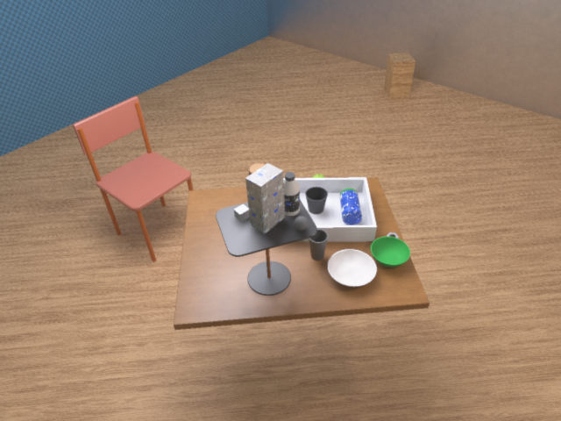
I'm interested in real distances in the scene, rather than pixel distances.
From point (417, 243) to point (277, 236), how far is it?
1.769 meters

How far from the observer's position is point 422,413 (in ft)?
6.634

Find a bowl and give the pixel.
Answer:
(390, 251)

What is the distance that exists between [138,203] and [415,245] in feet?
5.671

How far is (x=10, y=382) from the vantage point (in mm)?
2191

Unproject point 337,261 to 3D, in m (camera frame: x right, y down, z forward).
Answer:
(0.203, 0.184, 1.572)

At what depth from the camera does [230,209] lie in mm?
1409

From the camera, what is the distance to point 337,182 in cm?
184.8

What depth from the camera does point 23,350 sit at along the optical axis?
232.6 centimetres

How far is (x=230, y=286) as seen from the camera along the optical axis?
4.993ft

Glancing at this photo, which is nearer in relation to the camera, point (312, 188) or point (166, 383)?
point (312, 188)

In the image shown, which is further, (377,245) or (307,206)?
(307,206)

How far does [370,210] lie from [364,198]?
15.4cm

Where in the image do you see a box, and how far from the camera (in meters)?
[266, 197], 1.241 meters

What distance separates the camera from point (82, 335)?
238.5 cm

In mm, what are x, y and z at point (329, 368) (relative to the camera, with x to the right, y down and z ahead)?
(244, 795, 2200)

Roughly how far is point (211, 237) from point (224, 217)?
0.347 metres

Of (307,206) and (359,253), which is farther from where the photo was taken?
(307,206)

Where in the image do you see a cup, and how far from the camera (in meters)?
(318, 247), 1.543 meters

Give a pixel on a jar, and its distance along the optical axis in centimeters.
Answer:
(350, 207), 169.5 centimeters

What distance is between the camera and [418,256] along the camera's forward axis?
274.5 centimetres
